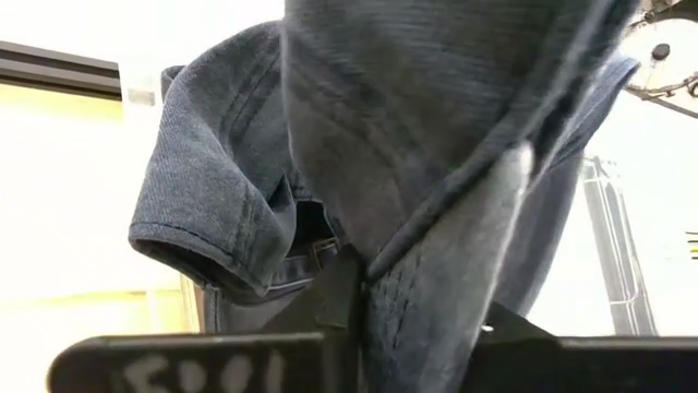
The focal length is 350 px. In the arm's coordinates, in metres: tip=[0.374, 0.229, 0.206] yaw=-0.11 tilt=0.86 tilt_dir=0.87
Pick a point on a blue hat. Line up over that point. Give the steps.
Blue hat: at (436, 295)
Where the gripper would land: (225, 296)
Gap right in the picture ≈ -0.021 m (measured parallel to the ground, though from here the point appears right of the landing spot)
Gap up in the picture ≈ -0.013 m
Picture right, in the arm's axes = (cos(yaw), sin(yaw)) = (cos(-0.11), sin(-0.11)) = (0.994, -0.110)
Picture up, in the arm's axes = (-sin(yaw), cos(yaw)) = (0.110, 0.994)
Move = gap right · picture right + gap up · picture up = -0.021 · (0.994, -0.110) + (-0.013) · (0.110, 0.994) = (-0.022, -0.011) m
New position = tip + move = (0.374, 0.229) + (-0.022, -0.011) = (0.352, 0.218) m
Length of the move = √((-0.022)² + (-0.011)²) = 0.025 m
Lined up before moving (within 0.02 m)? 0.025 ≥ 0.02, so no
